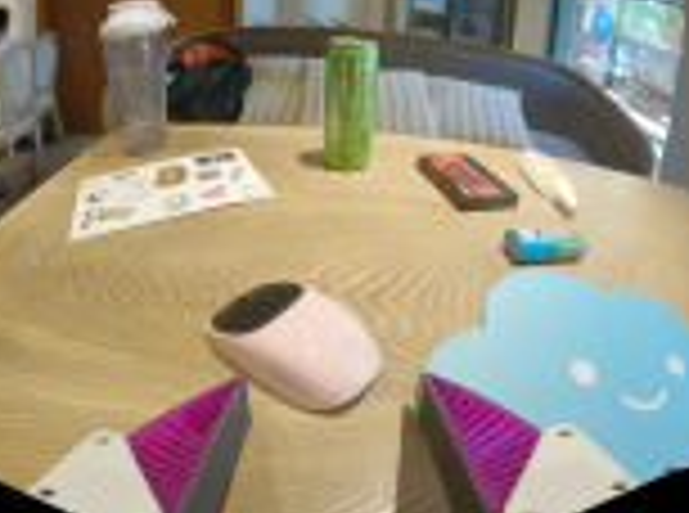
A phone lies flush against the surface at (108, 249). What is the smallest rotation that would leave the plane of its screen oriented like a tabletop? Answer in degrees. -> 0°
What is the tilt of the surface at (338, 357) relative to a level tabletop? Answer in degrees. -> 26°
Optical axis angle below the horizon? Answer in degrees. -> 36°
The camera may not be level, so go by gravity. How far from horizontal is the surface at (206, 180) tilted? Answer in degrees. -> 1°
